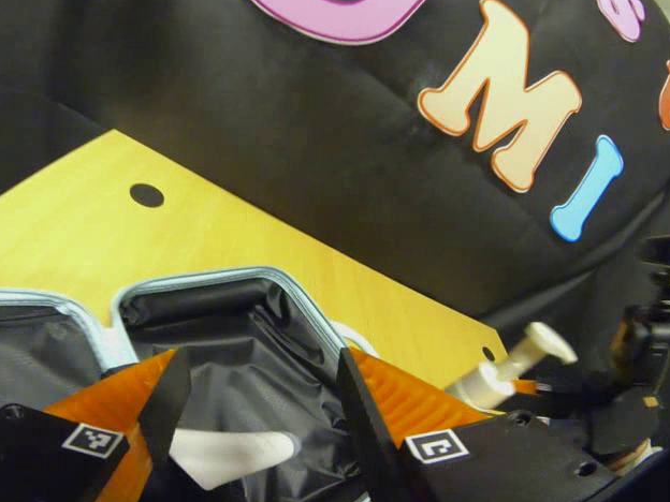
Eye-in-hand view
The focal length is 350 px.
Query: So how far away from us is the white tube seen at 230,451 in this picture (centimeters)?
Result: It's 25.1 cm away.
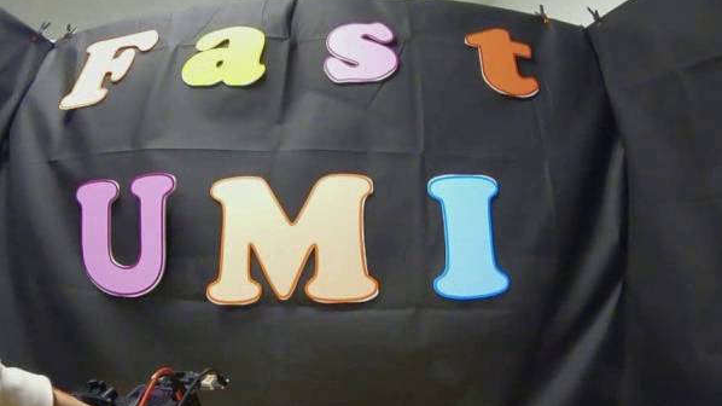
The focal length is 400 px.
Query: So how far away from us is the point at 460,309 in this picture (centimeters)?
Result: It's 75.9 cm away.
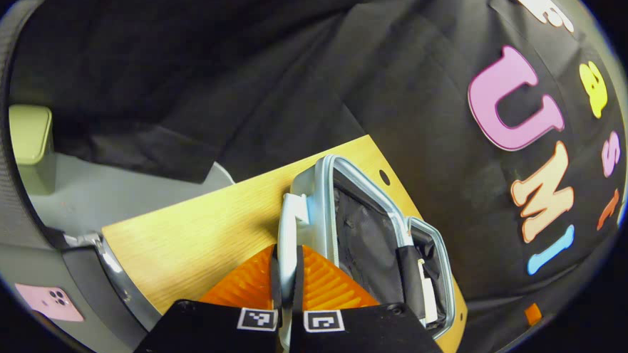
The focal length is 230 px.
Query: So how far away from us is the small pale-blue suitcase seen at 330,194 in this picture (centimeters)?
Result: It's 20.3 cm away.
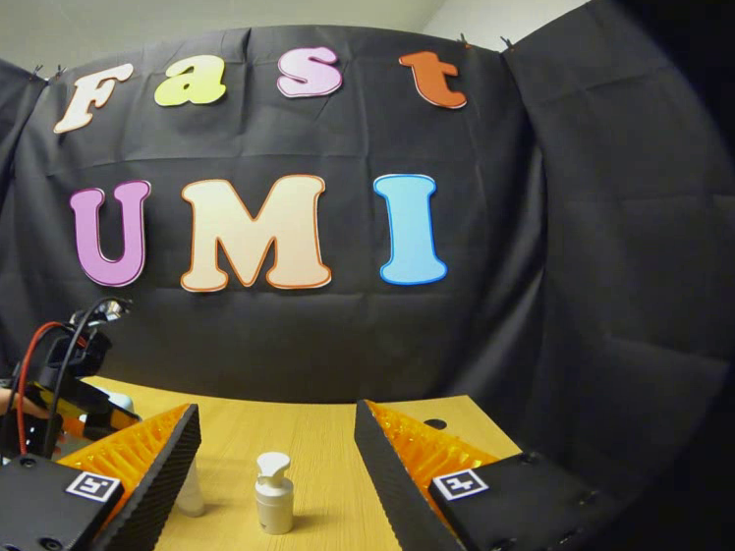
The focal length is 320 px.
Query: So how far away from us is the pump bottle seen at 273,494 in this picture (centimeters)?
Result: It's 25.9 cm away.
